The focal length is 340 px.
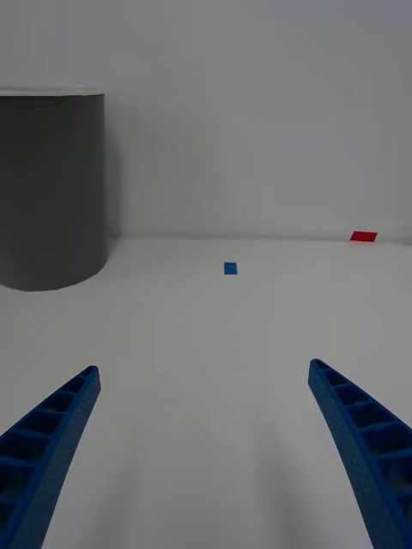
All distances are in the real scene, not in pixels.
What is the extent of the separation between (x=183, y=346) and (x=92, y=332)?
102mm

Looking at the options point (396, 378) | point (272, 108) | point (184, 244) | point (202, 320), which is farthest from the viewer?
point (184, 244)

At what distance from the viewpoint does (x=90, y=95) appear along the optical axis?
0.36m

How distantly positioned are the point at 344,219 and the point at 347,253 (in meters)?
0.07

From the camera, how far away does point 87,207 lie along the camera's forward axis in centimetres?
41.8

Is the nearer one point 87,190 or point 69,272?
point 87,190

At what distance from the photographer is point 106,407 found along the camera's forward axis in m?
0.28

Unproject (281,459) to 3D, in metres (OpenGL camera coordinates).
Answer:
(0.059, -0.136, -0.250)

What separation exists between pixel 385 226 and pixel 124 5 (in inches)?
20.62

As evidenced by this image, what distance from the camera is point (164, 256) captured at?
0.53 meters

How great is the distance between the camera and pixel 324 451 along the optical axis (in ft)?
0.84

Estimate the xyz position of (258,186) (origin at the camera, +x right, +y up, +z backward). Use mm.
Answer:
(92, 148, -552)

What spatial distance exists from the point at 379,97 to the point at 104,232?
44.6cm

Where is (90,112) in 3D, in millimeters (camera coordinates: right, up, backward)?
(-123, 181, -369)

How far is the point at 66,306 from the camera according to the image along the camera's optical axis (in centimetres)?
41.0

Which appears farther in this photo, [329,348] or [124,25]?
[124,25]

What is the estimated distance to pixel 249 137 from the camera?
1.682 feet

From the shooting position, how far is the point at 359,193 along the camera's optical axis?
0.56m

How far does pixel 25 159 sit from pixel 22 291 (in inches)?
6.82

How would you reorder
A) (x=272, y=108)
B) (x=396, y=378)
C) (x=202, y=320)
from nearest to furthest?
(x=396, y=378), (x=202, y=320), (x=272, y=108)

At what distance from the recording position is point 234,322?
393 millimetres

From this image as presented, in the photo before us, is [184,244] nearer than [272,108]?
No

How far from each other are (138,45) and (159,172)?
0.564 ft
